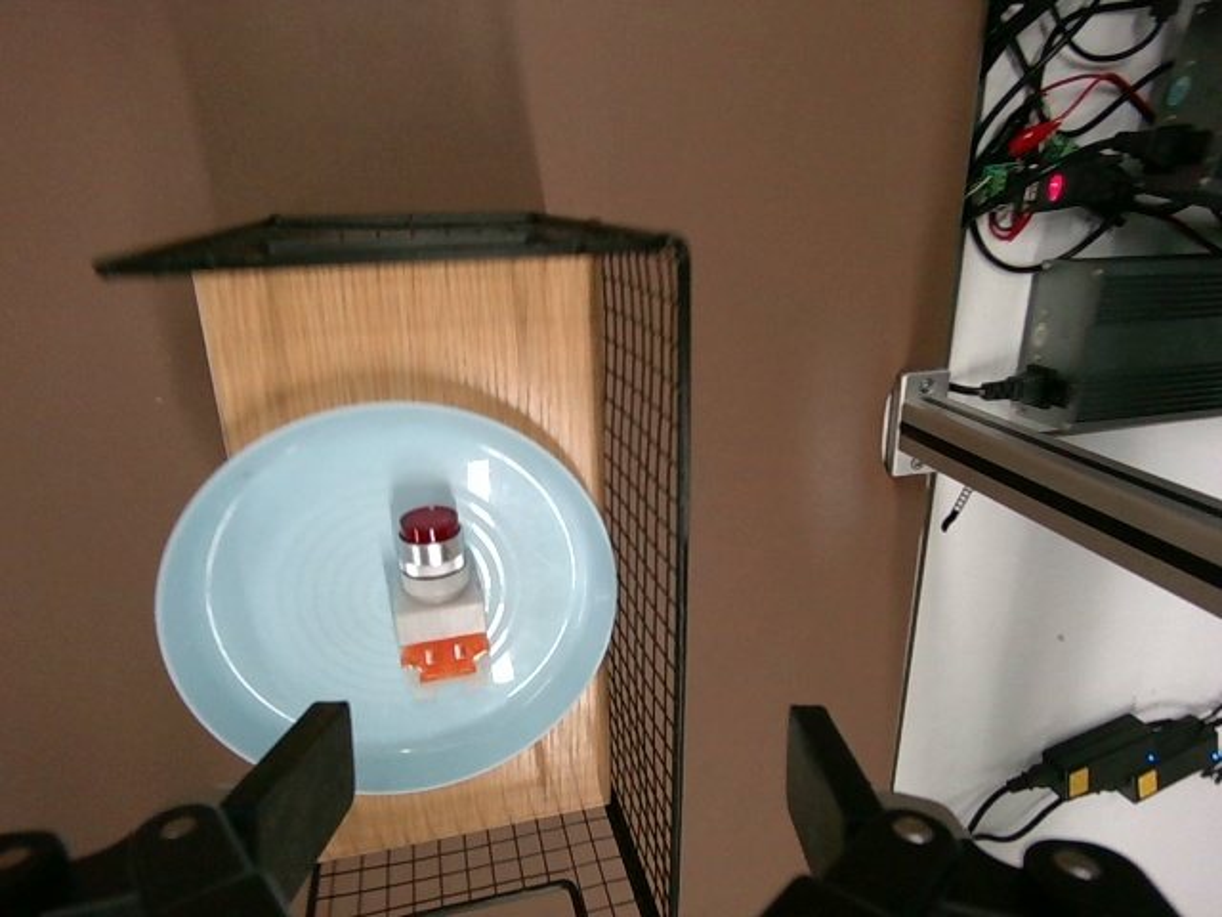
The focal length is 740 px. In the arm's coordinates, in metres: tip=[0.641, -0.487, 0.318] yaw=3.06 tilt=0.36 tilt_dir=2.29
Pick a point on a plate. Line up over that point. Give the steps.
Plate: pixel (277, 577)
Spot straight below the gripper: (490, 490)
Error right in the image ≈ -0.091 m
Error up in the image ≈ -0.031 m
Image right, in the arm's axes = (cos(yaw), sin(yaw)) = (cos(3.06), sin(3.06)) = (-0.997, 0.082)
Image up, in the arm's axes = (-sin(yaw), cos(yaw)) = (-0.082, -0.997)
Move = error right · image right + error up · image up = -0.091 · (-0.997, 0.082) + (-0.031) · (-0.082, -0.997) = (0.093, 0.023) m
New position = tip + move = (0.641, -0.487) + (0.093, 0.023) = (0.734, -0.464) m
Distance to move = √(0.093² + 0.023²) = 0.096 m
Lined up before moving (within 0.02 m)? 0.096 ≥ 0.02, so no
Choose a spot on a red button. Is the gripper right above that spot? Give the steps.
Red button: pixel (430, 524)
Spot straight below the gripper: (490, 490)
Error right in the image ≈ -0.026 m
Error up in the image ≈ -0.009 m
Image right, in the arm's axes = (cos(yaw), sin(yaw)) = (cos(3.06), sin(3.06)) = (-0.997, 0.082)
Image up, in the arm's axes = (-sin(yaw), cos(yaw)) = (-0.082, -0.997)
Move = error right · image right + error up · image up = -0.026 · (-0.997, 0.082) + (-0.009) · (-0.082, -0.997) = (0.027, 0.007) m
New position = tip + move = (0.641, -0.487) + (0.027, 0.007) = (0.668, -0.480) m
Distance to move = √(0.027² + 0.007²) = 0.028 m
Lined up (within 0.02 m)? 0.028 ≥ 0.02, so no
